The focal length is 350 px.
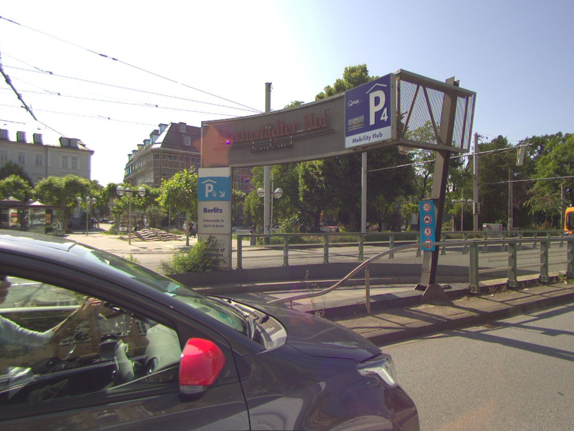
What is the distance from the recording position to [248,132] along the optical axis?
8541 millimetres

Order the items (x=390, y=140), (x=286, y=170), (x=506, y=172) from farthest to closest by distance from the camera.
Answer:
(x=286, y=170), (x=506, y=172), (x=390, y=140)

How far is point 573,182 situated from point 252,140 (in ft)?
213

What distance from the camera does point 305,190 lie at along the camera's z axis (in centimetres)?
3137

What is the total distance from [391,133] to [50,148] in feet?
228

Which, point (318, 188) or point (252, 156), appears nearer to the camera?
point (252, 156)

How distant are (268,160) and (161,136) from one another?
68.9m

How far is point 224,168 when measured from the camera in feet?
28.8

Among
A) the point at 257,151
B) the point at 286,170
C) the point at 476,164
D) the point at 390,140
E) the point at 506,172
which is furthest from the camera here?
the point at 286,170

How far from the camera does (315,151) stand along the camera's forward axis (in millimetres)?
7496

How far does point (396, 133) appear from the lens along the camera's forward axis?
20.5 ft

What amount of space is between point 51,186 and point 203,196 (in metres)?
42.2

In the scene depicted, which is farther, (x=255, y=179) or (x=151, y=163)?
(x=151, y=163)

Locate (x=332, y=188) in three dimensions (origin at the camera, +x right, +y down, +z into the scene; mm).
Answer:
(3812, -2173, 30239)

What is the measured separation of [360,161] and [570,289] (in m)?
19.8

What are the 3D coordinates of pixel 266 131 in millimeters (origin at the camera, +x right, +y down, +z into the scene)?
(-494, -1912, 8403)

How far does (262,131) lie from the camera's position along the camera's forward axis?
8.46 meters

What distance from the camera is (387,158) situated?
29.5m

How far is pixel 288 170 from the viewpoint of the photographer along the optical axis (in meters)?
47.9

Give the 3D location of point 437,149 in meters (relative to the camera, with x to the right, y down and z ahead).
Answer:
(2.90, -1.22, 7.04)

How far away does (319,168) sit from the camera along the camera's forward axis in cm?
3027

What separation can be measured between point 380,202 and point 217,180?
59984mm

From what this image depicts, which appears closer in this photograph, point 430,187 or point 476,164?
point 430,187
